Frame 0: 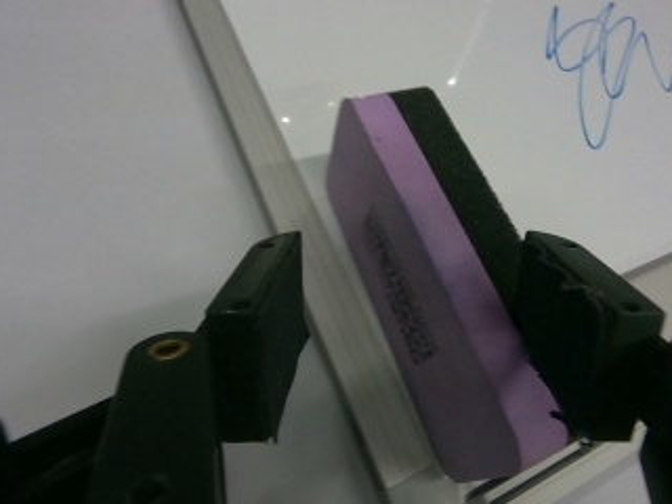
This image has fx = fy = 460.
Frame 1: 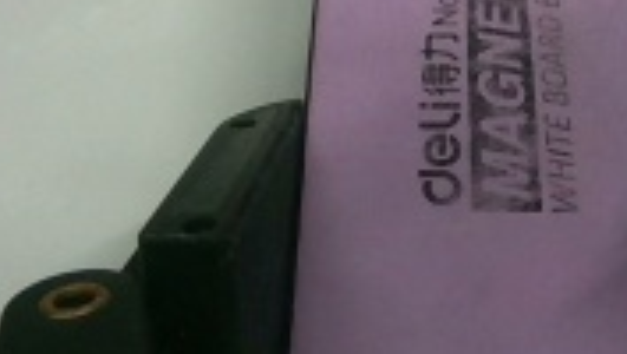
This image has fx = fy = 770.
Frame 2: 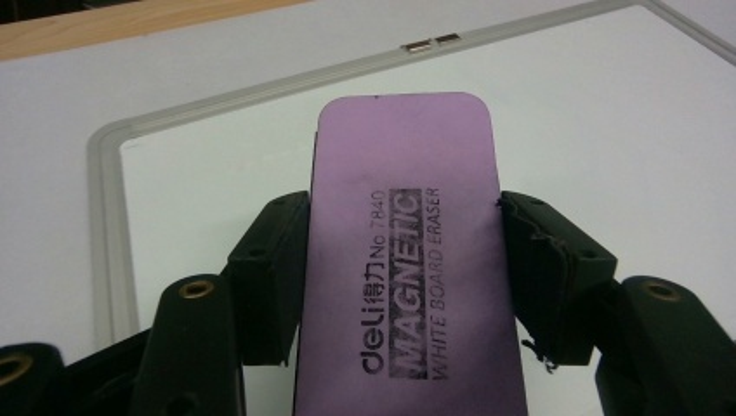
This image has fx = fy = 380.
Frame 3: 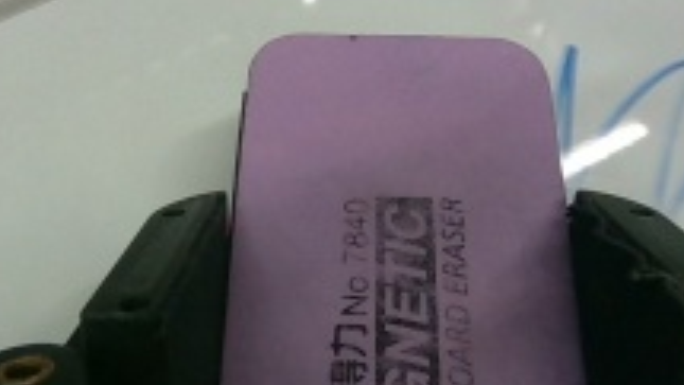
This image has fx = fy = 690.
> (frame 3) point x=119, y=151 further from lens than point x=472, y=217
Yes.
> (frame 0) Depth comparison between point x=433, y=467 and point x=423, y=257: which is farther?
Point x=433, y=467.
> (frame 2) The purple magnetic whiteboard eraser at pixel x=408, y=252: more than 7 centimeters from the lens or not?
Yes.
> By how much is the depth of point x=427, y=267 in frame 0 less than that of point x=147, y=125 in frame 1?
4.4 centimeters.
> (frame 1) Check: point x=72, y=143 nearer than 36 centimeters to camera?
Yes.
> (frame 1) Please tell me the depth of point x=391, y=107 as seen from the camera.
9.6 centimeters.
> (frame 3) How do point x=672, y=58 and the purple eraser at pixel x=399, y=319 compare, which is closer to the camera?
The purple eraser at pixel x=399, y=319.
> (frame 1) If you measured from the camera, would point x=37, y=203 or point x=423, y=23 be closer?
Point x=423, y=23.
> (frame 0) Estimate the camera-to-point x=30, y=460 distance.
6.4 centimeters.
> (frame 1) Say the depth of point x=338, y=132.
9.6 centimeters.
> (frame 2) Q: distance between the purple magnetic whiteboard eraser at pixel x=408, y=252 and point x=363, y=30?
27.2 centimeters.
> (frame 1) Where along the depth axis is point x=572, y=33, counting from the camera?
9.7 centimeters.
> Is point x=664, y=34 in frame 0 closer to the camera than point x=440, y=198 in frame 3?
No.
